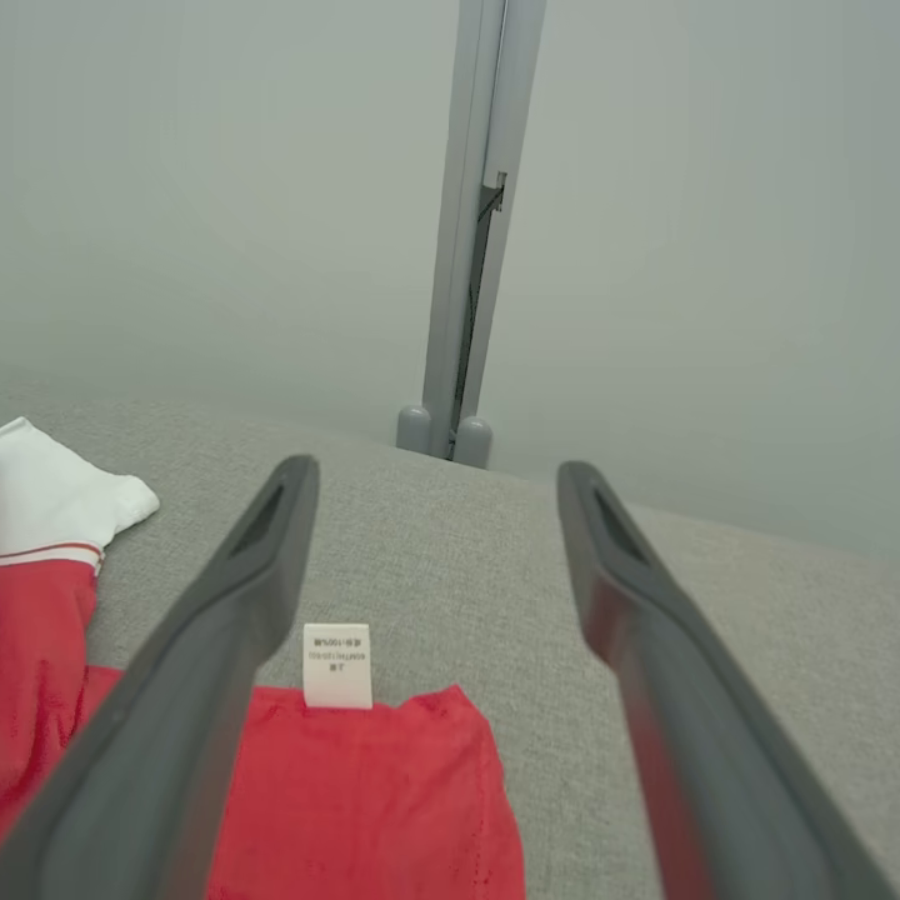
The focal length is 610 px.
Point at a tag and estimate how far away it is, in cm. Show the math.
Location: (338, 666)
Endpoints: (337, 624), (337, 708)
Apparent size = 708 − 624 = 84 px
True size ≈ 3.1 cm
Distance from the camera = focal length × true size / apparent size = 610 × 3.1 / 84 = 22.5 cm
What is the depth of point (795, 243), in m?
0.511
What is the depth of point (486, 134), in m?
0.541
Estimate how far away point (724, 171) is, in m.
0.500
